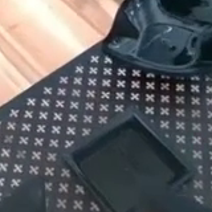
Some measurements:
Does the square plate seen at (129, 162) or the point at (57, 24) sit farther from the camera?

The point at (57, 24)

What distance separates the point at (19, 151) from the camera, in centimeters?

31.0cm

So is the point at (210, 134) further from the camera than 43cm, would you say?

No

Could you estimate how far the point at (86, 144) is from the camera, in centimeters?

28.9cm

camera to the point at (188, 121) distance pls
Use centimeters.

32.7cm

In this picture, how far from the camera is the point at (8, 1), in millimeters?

583mm

